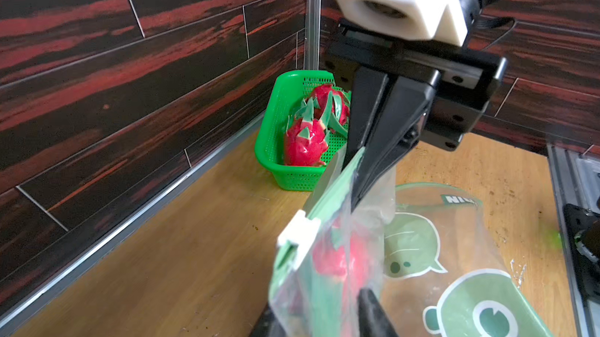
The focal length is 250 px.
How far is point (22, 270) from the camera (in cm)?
35.1
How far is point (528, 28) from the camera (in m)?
0.55
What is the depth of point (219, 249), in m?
0.43
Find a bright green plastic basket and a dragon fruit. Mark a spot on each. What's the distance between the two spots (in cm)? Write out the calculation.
Bright green plastic basket: at (295, 84), depth: about 68.3 cm
Dragon fruit: at (305, 138), depth: about 49.6 cm
Gap across the image: about 15.8 cm
Depth gap = 68.3 - 49.6 = 18.7 cm
Straight-line distance = sqrt(gap across the image^2 + depth gap^2) = sqrt(15.8^2 + 18.7^2) = 24.5 cm
